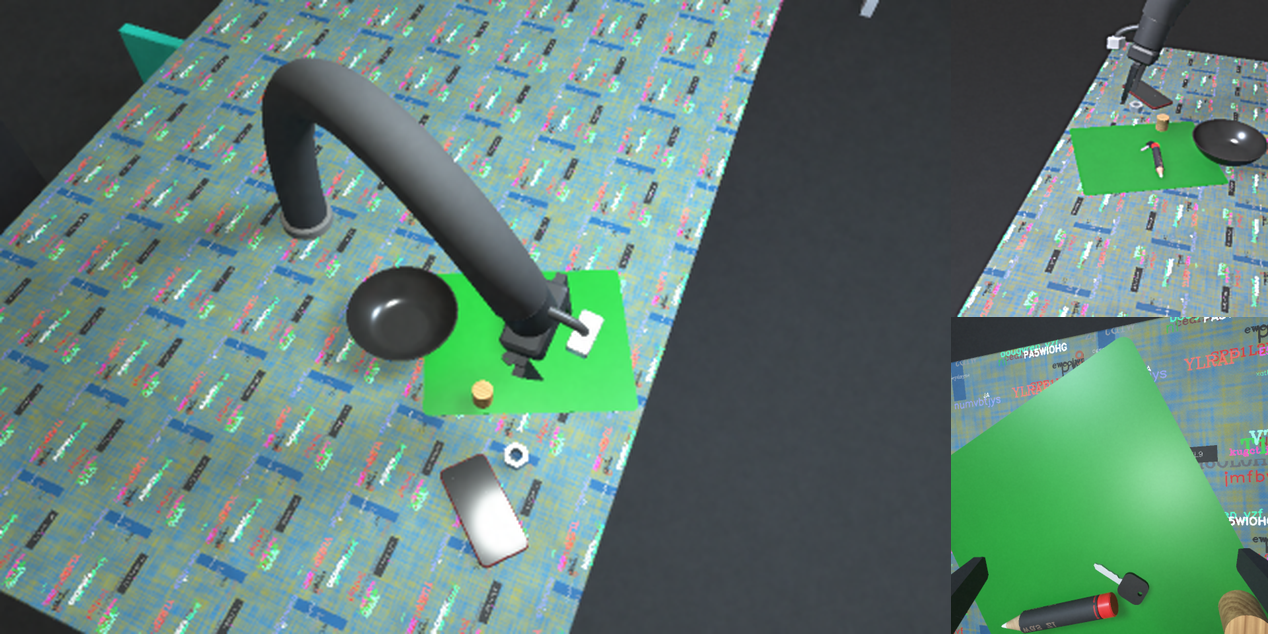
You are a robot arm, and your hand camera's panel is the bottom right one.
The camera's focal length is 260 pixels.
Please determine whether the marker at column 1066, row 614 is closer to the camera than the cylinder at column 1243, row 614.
No.
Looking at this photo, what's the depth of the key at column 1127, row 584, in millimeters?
219 millimeters.
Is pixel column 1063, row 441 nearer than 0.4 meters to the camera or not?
Yes.
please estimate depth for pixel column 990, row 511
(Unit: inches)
10 inches.
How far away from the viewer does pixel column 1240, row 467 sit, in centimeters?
19 centimeters.
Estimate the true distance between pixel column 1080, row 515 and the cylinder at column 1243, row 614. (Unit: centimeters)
14 centimeters.
